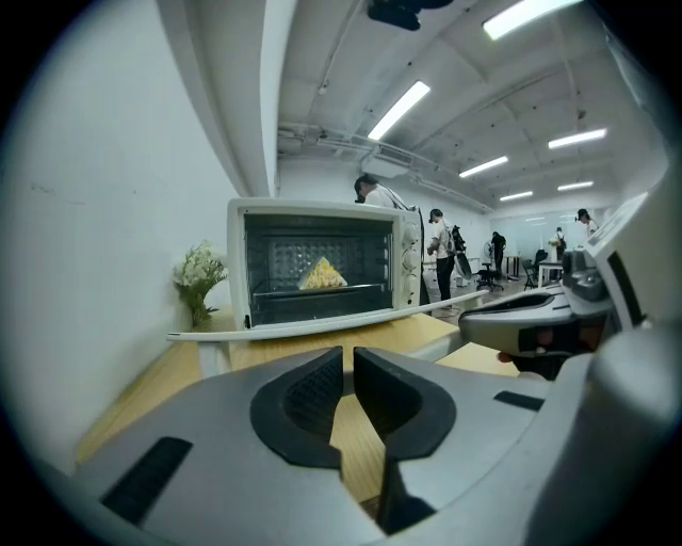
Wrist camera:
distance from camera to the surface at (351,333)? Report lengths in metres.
It's 0.335 m away.
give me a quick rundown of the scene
A gripper with dark fingertips points at a countertop oven that has a triangular yellowish item inside, with flowers standing to the left. Another gripper device is on the right. Behind is a bright white room with strip lights and several people, some wearing caps.
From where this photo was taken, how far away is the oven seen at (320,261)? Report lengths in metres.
I'd say 0.339 m.
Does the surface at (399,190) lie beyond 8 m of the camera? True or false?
False
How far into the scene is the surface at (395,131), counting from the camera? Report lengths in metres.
Its depth is about 2.518 m.
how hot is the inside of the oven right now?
Can't tell the oven's temperature from a photo.
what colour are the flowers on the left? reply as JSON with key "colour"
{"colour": "white"}
